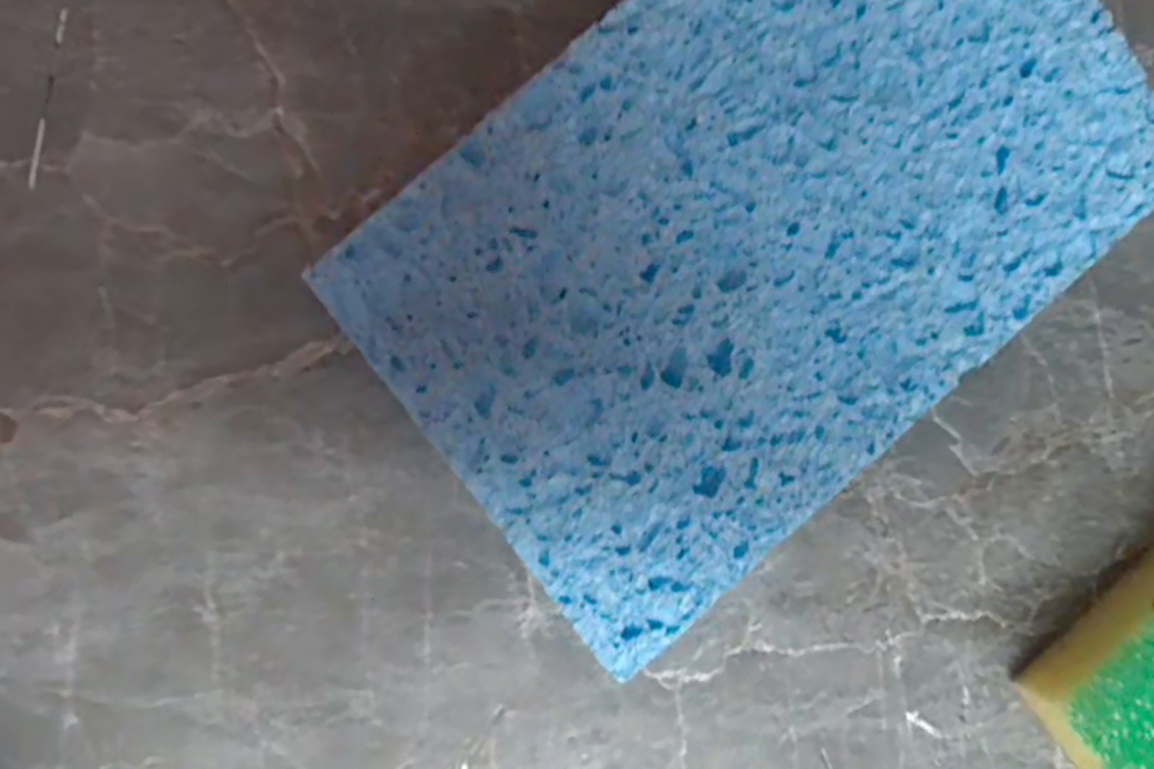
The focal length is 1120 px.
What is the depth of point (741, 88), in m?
0.17
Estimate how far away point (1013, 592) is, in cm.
19.5
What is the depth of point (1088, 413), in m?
0.19
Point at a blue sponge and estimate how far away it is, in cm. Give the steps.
Position in the image: (844, 145)
Endpoints: (607, 17), (939, 396)
Size in the image = √((939 - 607)² + (396 - 17)²) = 504 px
Actual size ≈ 7.3 cm
Distance from the camera = focal length · actual size / size in the image = 1120 · 7.3 / 504 = 16.2 cm
